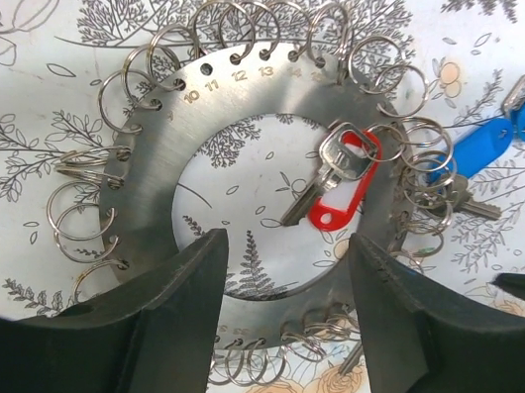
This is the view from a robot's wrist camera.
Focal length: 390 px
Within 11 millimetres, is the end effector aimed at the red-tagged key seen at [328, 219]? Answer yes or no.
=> no
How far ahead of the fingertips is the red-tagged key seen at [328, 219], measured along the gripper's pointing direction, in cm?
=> 2.5 centimetres
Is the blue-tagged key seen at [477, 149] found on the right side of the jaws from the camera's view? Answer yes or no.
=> yes
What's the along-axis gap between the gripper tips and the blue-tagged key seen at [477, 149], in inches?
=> 2.2 inches
